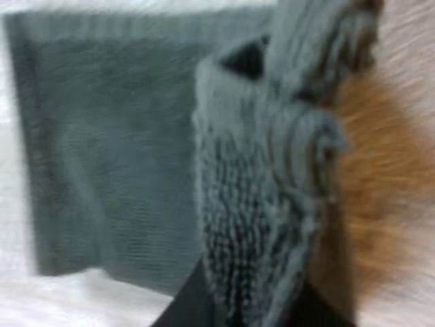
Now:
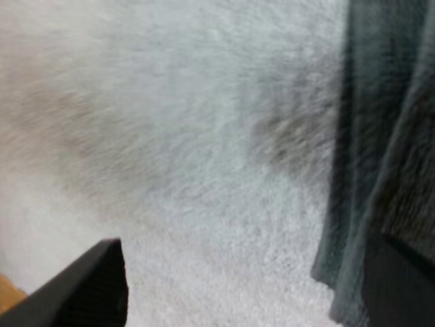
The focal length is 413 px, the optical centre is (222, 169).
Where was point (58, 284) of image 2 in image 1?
on the gripper
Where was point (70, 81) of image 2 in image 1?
out of view
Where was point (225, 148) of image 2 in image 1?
out of view
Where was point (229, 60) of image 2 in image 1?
out of view
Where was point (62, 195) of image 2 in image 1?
out of view
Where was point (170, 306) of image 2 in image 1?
out of view
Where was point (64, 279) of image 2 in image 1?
on the gripper
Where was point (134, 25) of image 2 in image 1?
out of view
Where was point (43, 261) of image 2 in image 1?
out of view
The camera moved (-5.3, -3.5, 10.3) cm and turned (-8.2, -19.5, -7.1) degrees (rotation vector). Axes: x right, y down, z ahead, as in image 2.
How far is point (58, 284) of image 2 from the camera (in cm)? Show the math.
In image 1: it moves with the camera, so can't triangulate
Estimated depth ≈ 8.1 cm
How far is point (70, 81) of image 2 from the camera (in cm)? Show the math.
In image 1: out of view, so can't triangulate
Estimated depth ≈ 26.1 cm
